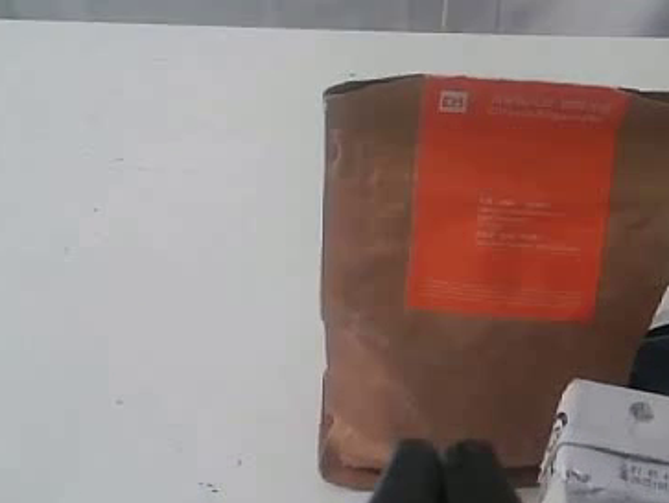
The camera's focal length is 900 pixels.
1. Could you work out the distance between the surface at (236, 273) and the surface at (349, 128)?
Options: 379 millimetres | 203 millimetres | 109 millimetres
203 millimetres
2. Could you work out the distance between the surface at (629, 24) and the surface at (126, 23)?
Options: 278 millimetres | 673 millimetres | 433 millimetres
433 millimetres
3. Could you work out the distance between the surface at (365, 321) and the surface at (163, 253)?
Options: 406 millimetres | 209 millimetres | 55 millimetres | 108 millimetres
209 millimetres
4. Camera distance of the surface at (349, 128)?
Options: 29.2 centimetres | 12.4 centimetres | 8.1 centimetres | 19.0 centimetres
29.2 centimetres
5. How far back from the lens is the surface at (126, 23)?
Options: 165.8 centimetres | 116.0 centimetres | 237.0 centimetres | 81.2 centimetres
81.2 centimetres
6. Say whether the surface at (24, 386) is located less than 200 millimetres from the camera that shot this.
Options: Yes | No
No
